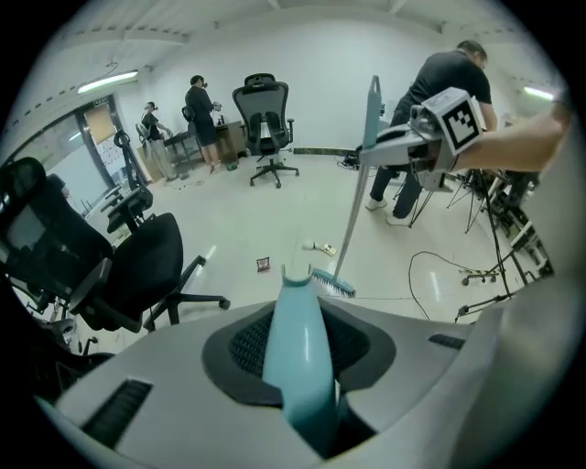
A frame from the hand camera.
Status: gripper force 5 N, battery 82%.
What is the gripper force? The gripper force is 5 N.
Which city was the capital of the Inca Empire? Cusco was the capital of the Inca Empire.
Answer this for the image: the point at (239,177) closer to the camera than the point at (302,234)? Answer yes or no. no
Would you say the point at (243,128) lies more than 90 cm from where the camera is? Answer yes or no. yes
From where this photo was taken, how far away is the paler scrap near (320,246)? Roughly 99 cm.
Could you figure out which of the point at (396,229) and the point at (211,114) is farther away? The point at (211,114) is further.
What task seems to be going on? Sweeping litter off the floor
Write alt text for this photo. A fisheye view of a bright office where small bits of litter lie on a pale floor near rolling chairs and people.
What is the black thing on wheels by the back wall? An office chair
